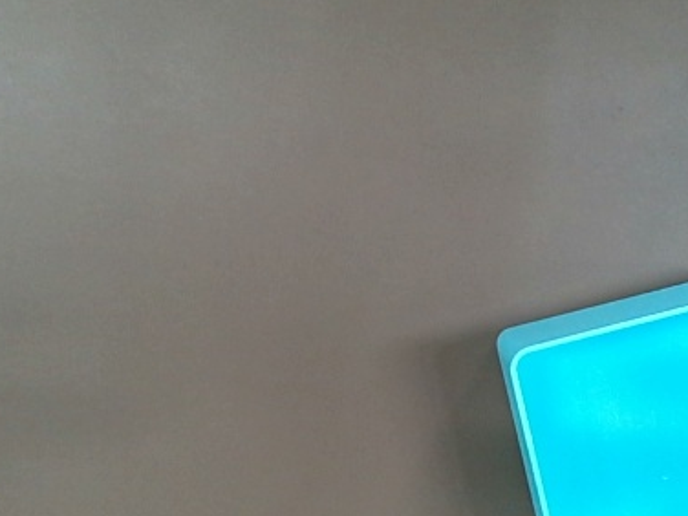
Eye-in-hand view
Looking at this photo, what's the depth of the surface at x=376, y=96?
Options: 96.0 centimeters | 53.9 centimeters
53.9 centimeters
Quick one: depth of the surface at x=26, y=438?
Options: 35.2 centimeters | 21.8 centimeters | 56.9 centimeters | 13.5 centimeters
56.9 centimeters
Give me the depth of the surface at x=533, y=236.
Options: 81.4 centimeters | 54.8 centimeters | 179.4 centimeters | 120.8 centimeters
54.8 centimeters
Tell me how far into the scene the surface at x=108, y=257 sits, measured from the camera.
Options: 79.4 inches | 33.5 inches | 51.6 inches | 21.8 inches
21.8 inches
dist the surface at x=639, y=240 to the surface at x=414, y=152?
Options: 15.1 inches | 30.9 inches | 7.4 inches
7.4 inches
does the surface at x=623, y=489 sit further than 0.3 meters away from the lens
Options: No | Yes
Yes
